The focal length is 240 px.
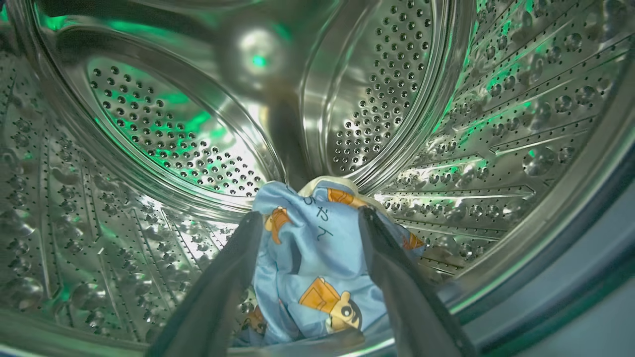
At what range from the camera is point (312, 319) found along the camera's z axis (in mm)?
173

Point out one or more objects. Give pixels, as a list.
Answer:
- blue printed garment (313, 263)
- drum (148, 124)
- cream cloth (313, 183)

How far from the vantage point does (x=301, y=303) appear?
0.572 ft

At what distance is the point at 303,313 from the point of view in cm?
17.4
